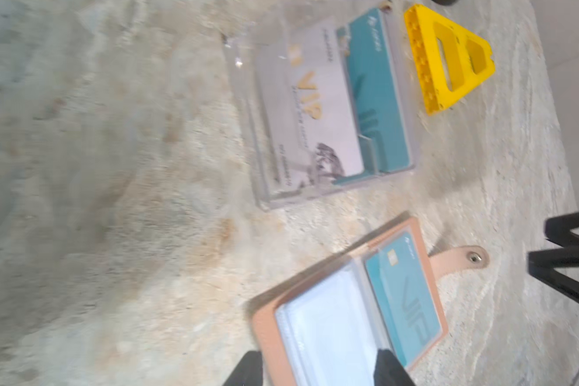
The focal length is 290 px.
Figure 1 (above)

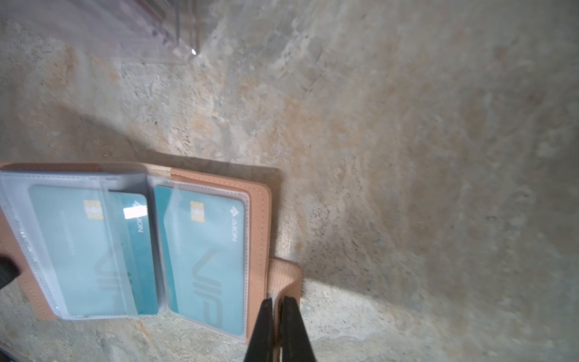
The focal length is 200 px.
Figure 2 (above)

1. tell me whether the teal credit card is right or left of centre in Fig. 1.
right
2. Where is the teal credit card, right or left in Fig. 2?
left
